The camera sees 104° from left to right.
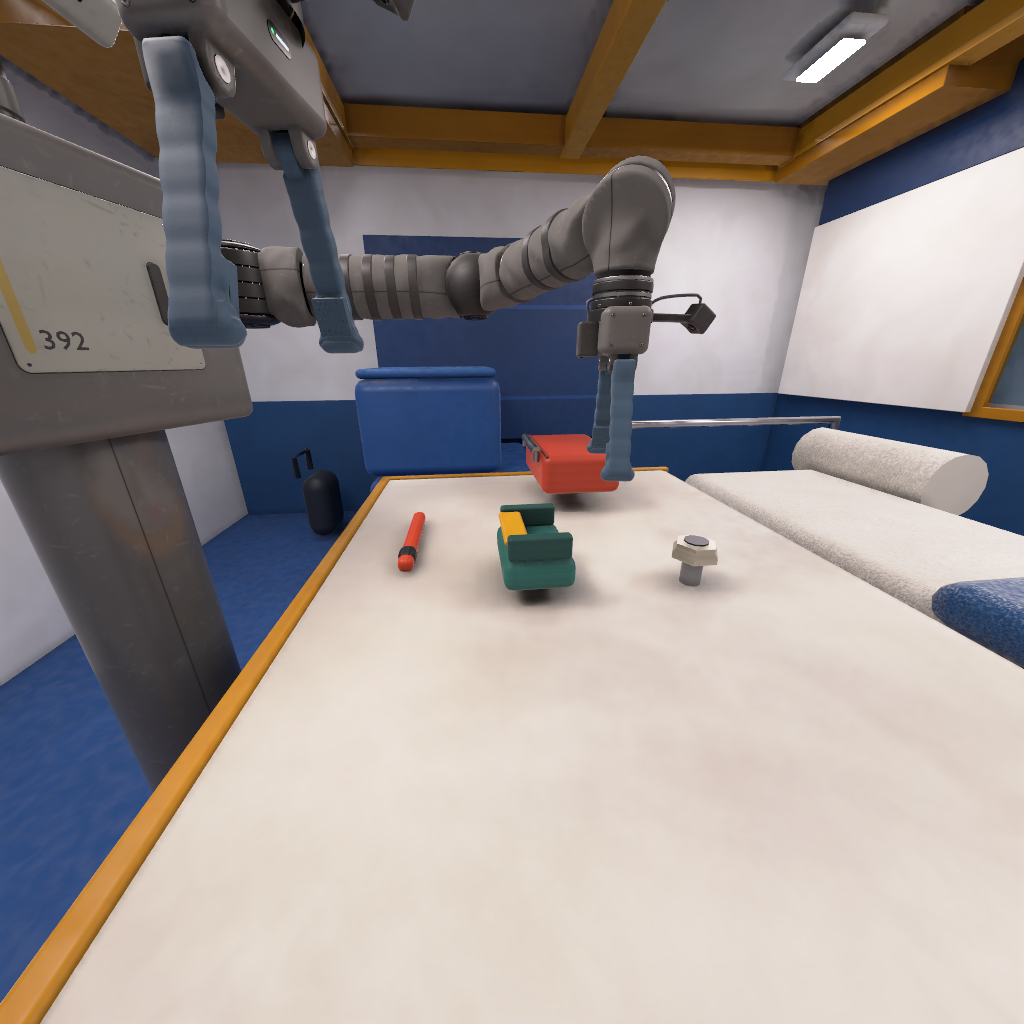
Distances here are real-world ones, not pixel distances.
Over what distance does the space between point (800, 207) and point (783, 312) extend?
67.5 cm

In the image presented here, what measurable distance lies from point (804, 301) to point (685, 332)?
31.50 inches

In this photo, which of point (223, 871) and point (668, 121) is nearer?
point (223, 871)

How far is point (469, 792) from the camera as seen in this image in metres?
0.250

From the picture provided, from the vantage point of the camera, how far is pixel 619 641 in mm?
383

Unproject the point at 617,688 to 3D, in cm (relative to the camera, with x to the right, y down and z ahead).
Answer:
(8.8, 14.6, 32.8)

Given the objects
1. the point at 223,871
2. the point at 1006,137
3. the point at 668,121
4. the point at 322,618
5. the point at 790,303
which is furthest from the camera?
the point at 790,303

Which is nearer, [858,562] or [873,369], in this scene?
[858,562]

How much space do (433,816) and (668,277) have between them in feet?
11.420

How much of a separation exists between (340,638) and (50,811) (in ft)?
4.621

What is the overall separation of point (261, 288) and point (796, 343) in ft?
11.545

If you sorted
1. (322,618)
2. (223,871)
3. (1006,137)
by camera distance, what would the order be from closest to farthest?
1. (223,871)
2. (322,618)
3. (1006,137)

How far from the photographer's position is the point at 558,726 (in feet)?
0.967

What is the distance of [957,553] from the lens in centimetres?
91.7

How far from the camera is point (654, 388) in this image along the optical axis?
3.175m

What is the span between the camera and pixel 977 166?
1.861m

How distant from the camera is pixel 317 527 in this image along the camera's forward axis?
2604mm

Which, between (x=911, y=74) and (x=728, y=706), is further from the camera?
(x=911, y=74)

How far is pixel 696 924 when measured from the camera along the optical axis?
0.626 ft

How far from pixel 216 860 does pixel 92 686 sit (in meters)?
1.905

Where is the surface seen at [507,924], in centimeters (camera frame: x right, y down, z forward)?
(-0.2, 19.9, 19.1)

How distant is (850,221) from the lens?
247.8 centimetres

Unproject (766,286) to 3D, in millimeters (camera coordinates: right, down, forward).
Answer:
(1924, -1705, 2993)
